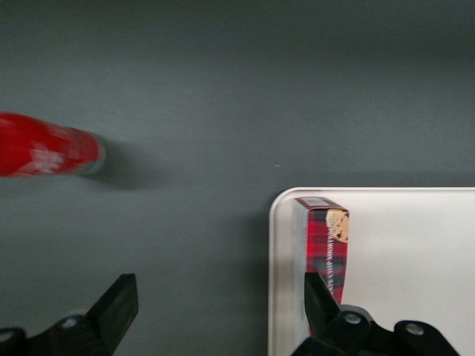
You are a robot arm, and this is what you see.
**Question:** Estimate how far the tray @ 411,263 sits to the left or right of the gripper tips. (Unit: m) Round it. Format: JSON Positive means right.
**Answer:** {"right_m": 0.22}

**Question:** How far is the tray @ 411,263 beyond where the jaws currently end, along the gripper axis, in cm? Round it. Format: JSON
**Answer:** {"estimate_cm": 17}

